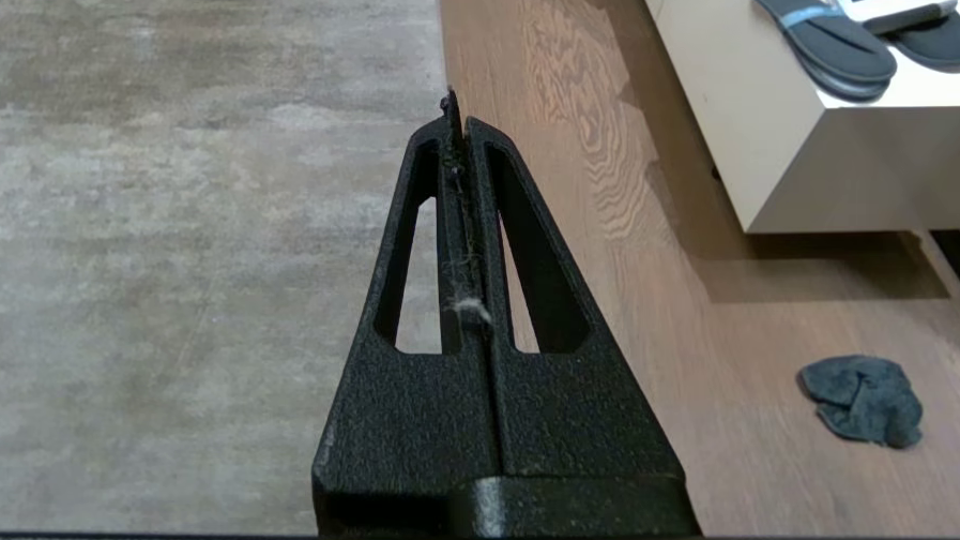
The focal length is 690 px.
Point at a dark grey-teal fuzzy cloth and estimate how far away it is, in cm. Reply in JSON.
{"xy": [857, 387], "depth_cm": 103.6}
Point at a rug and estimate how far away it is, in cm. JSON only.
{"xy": [54, 199], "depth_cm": 130.3}
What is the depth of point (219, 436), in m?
1.03
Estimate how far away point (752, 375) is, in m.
1.10
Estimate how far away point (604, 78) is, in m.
1.56
